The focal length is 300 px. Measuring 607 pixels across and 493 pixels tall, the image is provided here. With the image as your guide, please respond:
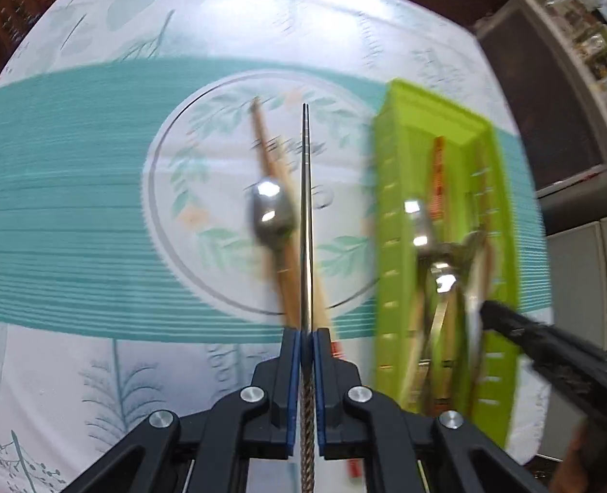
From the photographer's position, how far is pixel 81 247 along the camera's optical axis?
0.506 feet

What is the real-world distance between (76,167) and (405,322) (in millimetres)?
242

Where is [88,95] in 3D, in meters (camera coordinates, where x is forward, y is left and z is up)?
(0.174, 0.178, 0.126)

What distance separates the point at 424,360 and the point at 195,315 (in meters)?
0.153

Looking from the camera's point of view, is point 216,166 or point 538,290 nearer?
point 216,166

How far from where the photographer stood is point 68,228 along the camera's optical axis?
0.153 m

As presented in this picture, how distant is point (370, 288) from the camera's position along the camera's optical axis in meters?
0.198

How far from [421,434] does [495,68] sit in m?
0.922

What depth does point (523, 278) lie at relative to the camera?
9.73 inches

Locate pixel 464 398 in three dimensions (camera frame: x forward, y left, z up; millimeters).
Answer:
(181, -123, -116)

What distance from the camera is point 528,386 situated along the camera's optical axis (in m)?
0.221

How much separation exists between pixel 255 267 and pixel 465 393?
18.2cm

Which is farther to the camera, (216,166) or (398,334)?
(216,166)

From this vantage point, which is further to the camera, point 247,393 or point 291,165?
point 291,165

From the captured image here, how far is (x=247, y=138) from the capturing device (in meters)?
0.200

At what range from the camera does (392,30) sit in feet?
0.937

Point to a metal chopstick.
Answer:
(306, 222)

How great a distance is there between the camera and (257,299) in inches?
6.99
